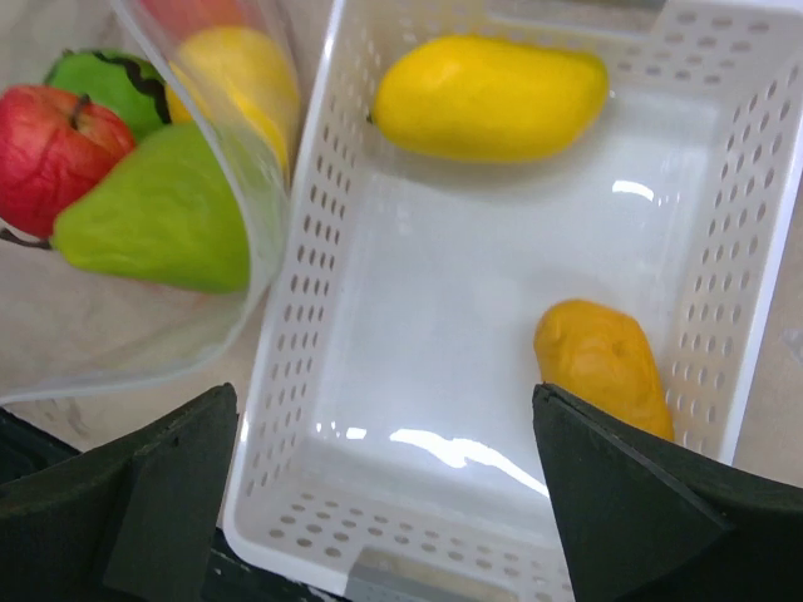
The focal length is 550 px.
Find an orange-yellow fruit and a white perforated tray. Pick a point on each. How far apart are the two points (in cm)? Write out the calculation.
Orange-yellow fruit: pixel (602, 364), depth ≈ 25.1 cm
White perforated tray: pixel (779, 188), depth ≈ 21.9 cm
Difference across the image ≈ 9.6 cm
Depth difference = 25.1 - 21.9 = 3.2 cm
Straight-line distance = √(difference across the image² + depth difference²) = √(9.6² + 3.2²) = 10.1 cm
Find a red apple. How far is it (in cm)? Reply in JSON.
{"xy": [39, 139], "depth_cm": 23.0}
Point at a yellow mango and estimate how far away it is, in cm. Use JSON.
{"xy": [489, 94], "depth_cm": 26.8}
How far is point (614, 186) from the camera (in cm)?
30.6
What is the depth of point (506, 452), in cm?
31.5
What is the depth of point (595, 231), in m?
0.31
